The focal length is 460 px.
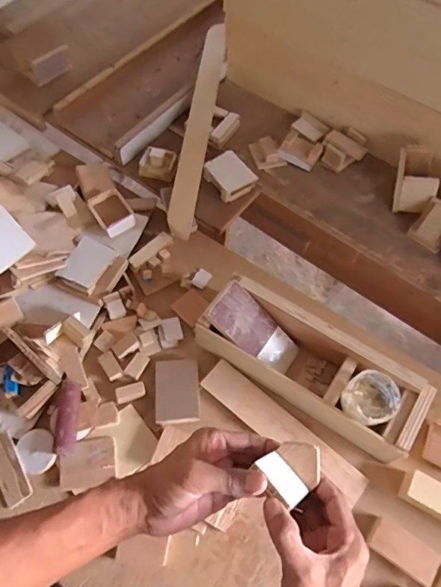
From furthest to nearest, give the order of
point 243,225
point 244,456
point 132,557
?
point 243,225
point 132,557
point 244,456

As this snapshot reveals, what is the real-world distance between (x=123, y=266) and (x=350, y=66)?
1.621 feet

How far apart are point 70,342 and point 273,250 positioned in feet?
3.678

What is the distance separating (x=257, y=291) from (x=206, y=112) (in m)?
0.392

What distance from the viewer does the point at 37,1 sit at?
1.058 m

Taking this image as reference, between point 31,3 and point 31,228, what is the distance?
2.256 feet

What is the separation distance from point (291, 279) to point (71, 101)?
3.342 ft

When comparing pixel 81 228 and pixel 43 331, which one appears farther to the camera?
pixel 81 228

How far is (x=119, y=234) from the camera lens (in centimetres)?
78.2

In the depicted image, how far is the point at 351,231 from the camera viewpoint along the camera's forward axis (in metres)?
0.790

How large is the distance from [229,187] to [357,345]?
1.158 feet

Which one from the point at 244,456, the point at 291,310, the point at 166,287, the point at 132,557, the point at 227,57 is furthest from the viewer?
the point at 227,57

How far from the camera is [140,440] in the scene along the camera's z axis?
0.638m

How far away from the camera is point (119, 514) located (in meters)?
0.404

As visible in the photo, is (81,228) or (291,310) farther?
(81,228)

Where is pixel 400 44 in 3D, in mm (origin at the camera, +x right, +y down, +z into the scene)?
(275, -381, 706)

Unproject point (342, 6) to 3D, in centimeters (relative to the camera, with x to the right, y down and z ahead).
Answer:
(18.6, -43.8, 70.5)

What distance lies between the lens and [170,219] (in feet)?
2.465

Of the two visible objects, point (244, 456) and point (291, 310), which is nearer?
point (244, 456)

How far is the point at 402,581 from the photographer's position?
57.2 cm

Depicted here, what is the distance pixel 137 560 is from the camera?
22.49 inches

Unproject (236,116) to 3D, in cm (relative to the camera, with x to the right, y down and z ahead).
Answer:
(3.1, -33.6, 87.7)

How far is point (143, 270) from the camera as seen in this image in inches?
29.67
